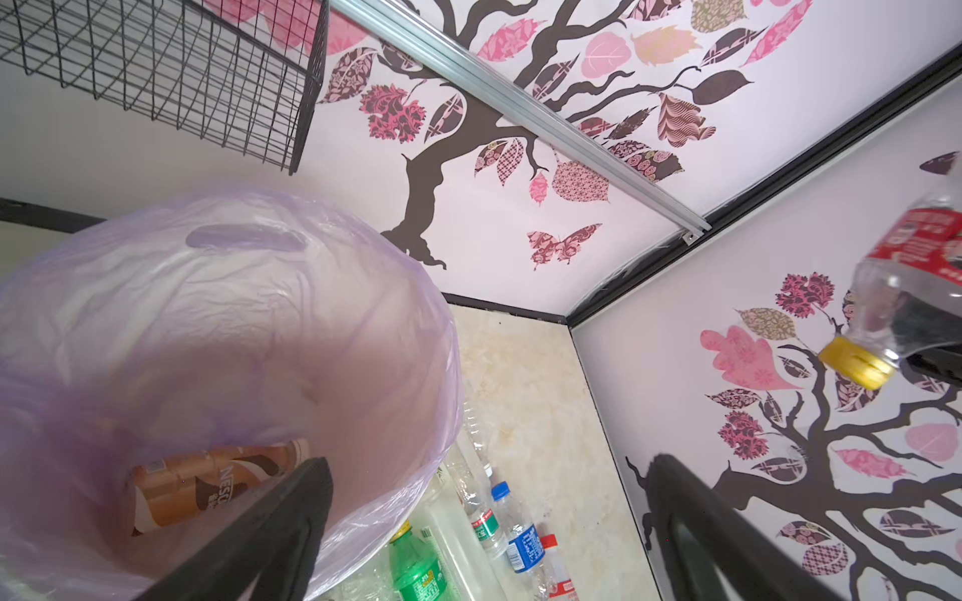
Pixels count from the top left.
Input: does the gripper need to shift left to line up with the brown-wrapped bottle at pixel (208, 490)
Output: yes
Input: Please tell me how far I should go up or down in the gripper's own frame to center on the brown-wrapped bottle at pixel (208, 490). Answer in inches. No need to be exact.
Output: down by 9 in
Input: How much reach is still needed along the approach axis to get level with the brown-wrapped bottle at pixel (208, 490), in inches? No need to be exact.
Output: 6 in
